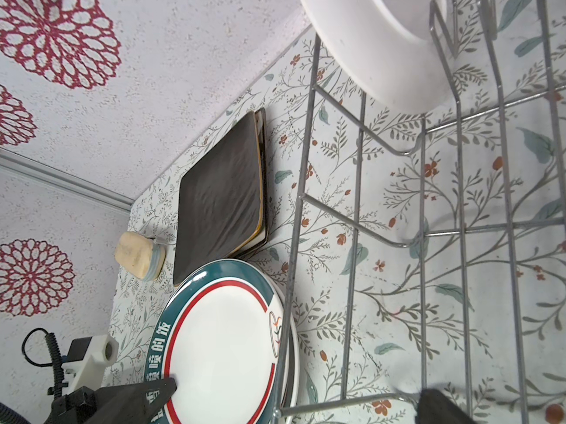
Operator: How long is a straight line from the fingertips to the silver dish rack at pixel column 465, row 229? Roughly is fine.
Robot: About 7 inches
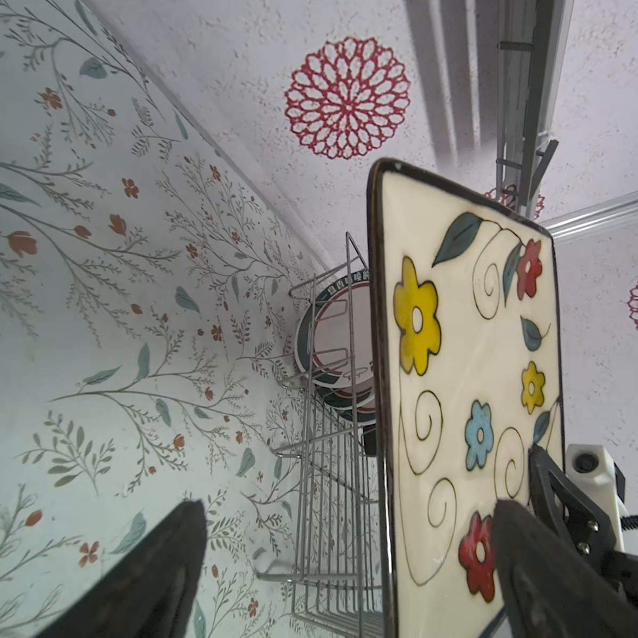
Operator: How long is a straight line from the fingertips to the plate at pixel column 471, row 387? Roughly is fine.
Robot: About 5 inches
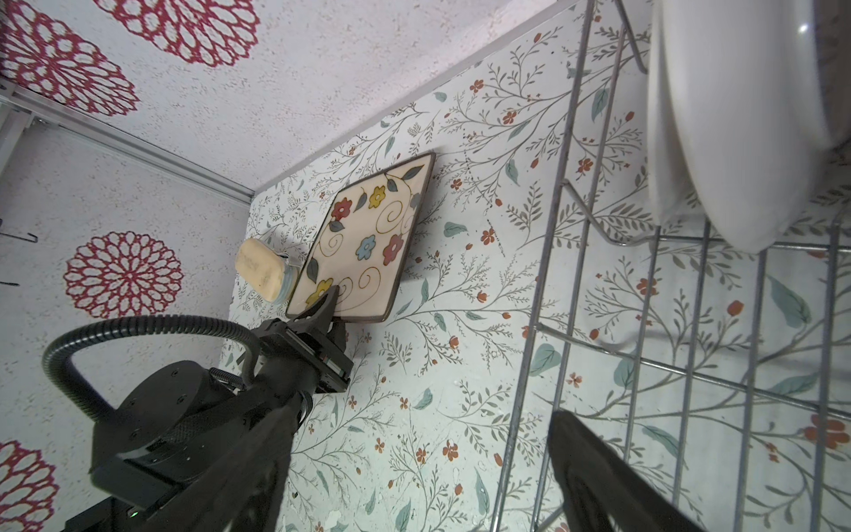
Operator: How long is a straight line from the fingertips to the flowered plate at pixel column 368, row 240? Roughly is fine.
Robot: About 12 inches
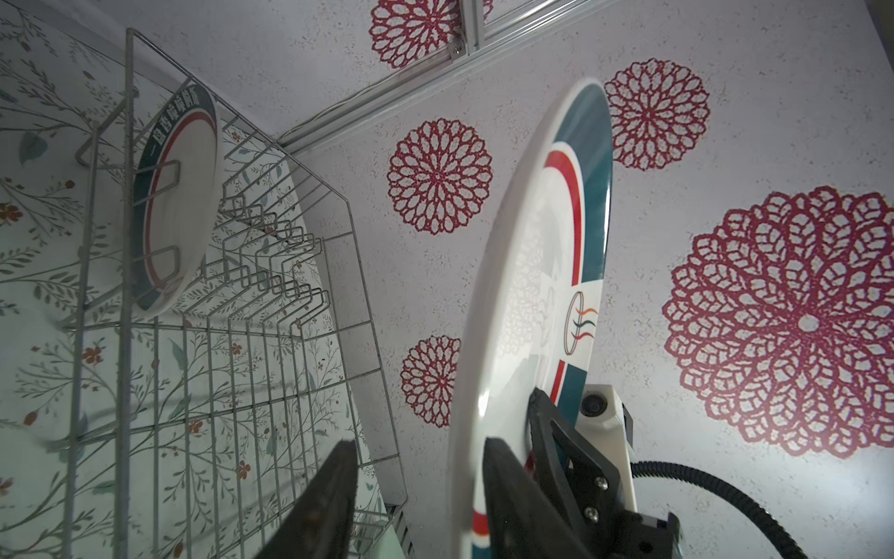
Operator: How long is a straight line from the fingertips to the rack at pixel column 242, row 339? Roughly is fine.
Robot: About 15 inches
